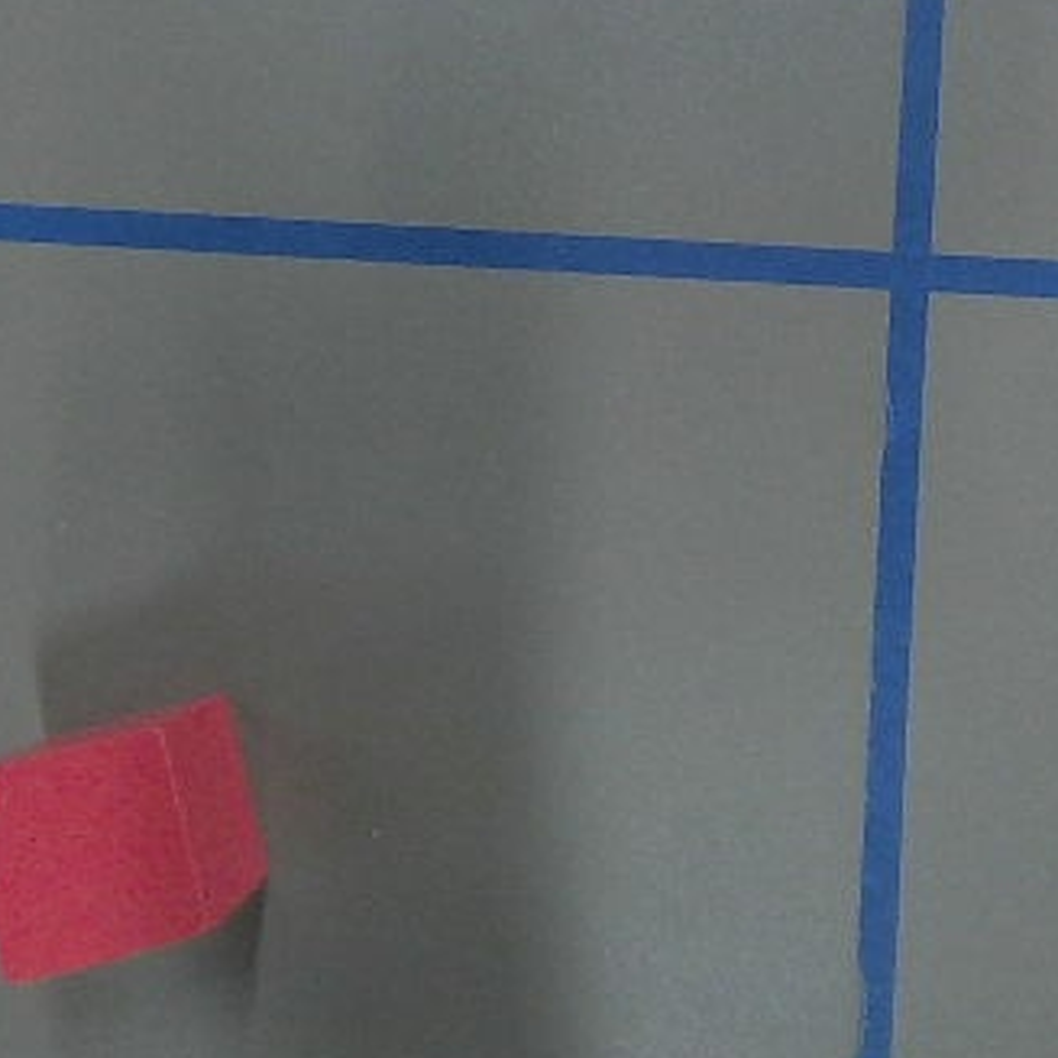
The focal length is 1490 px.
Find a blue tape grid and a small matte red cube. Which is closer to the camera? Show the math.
Blue tape grid: at (914, 273), depth ≈ 39.9 cm
Small matte red cube: at (118, 839), depth ≈ 34.4 cm
Compare the depths: 34.4 < 39.9
Closer to the camera: small matte red cube
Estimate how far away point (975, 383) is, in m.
0.398
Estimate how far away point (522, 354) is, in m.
0.401
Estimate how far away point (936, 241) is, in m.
0.400
